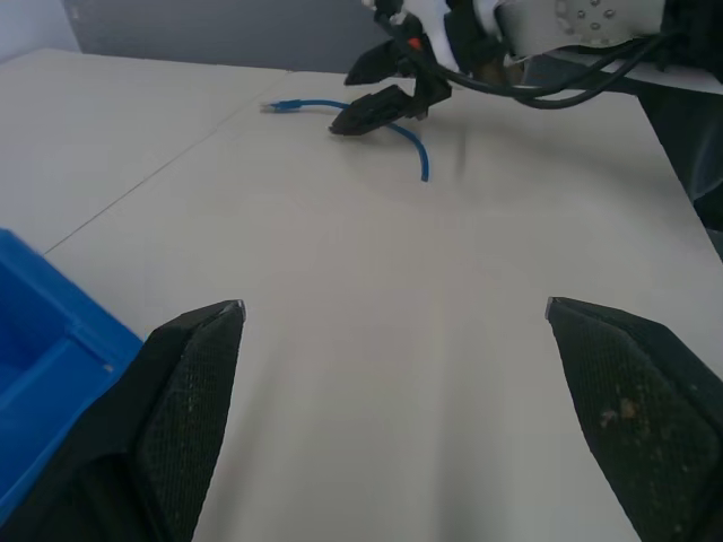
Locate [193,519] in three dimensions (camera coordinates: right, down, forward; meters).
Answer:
(-0.027, 0.039, 0.070)

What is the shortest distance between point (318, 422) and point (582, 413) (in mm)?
150

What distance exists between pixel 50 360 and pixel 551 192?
35.9cm

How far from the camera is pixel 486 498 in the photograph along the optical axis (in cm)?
18.5

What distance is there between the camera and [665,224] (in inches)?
13.38

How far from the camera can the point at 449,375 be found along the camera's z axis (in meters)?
0.237

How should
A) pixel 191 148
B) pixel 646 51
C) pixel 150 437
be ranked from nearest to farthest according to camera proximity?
pixel 150 437 < pixel 646 51 < pixel 191 148

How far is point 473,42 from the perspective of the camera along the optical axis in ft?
1.037

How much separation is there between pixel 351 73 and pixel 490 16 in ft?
0.476

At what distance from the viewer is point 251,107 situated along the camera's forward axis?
1.736ft

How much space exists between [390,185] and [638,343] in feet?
1.061

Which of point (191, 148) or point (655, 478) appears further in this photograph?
point (191, 148)

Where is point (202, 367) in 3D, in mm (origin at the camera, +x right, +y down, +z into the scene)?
(-28, 16, 77)

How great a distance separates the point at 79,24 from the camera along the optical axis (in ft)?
2.489

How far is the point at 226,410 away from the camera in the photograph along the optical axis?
8.7 cm

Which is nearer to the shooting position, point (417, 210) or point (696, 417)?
point (696, 417)

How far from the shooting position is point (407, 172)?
1.305 ft

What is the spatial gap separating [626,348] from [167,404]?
2.86 inches

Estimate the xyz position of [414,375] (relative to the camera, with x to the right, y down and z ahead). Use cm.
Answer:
(2.8, 5.5, 23.8)

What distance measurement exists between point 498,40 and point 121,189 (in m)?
0.333

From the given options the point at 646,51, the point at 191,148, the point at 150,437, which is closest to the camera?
the point at 150,437

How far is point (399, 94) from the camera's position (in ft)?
1.266
